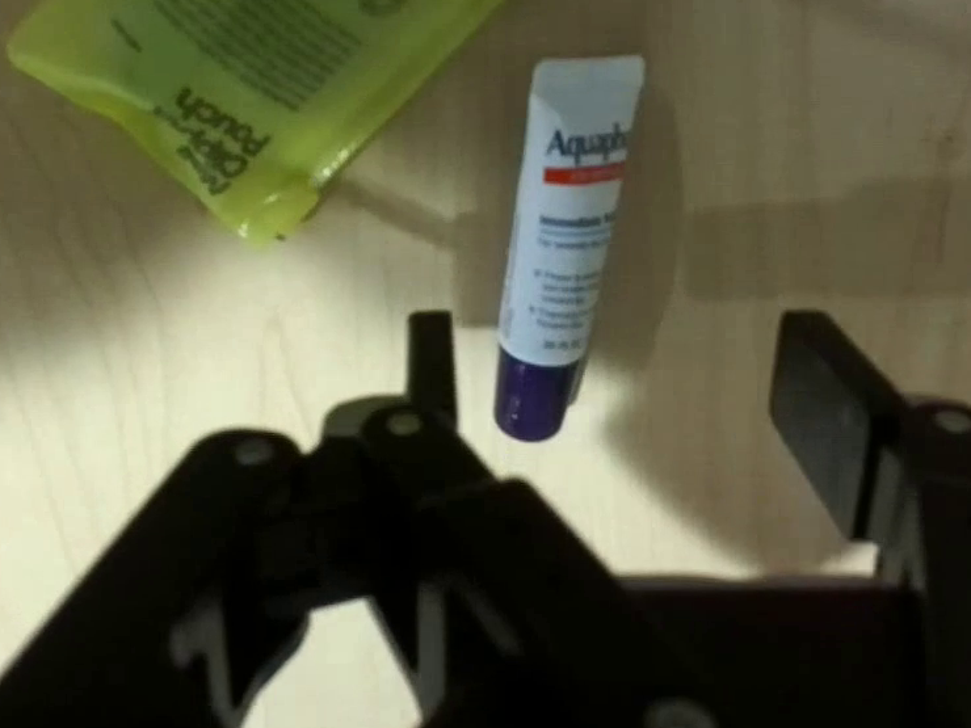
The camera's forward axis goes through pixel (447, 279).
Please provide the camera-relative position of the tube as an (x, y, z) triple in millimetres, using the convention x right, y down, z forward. 26, -35, 179
